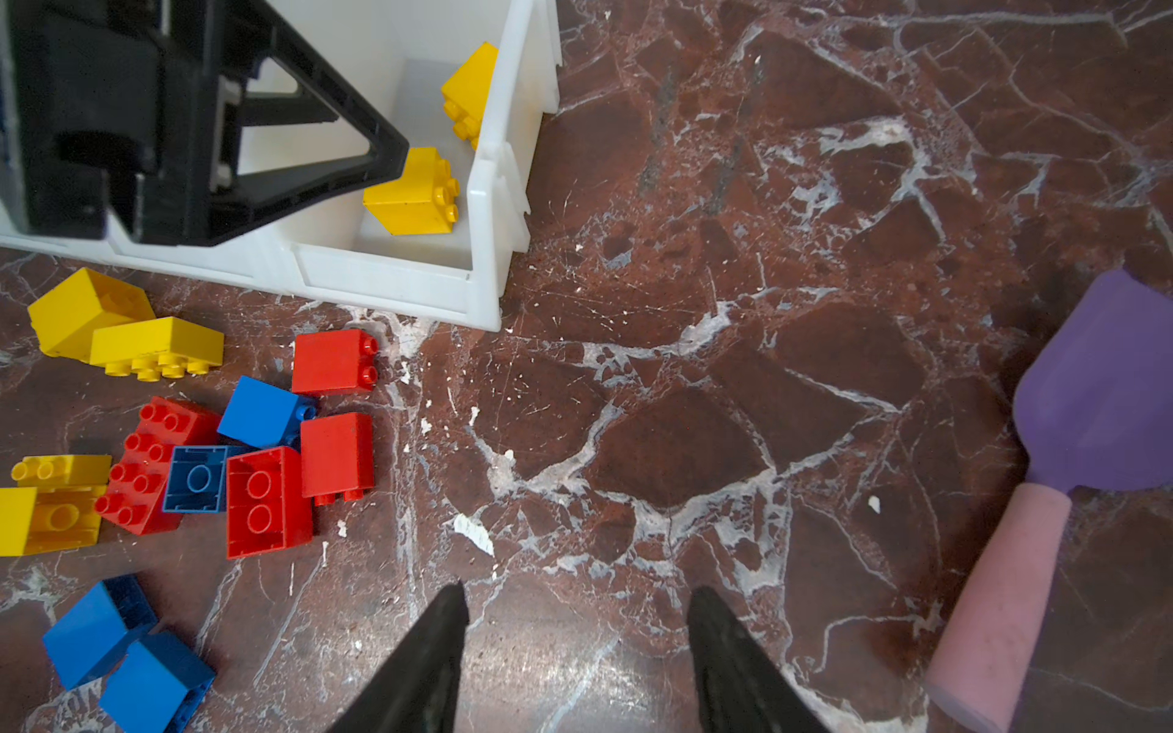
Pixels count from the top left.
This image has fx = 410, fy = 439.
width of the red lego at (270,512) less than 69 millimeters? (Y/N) Y.
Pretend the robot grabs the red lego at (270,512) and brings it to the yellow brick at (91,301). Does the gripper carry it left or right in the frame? left
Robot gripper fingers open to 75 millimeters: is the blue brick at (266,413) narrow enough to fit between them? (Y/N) Y.
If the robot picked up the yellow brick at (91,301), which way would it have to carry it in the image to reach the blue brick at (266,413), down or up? down
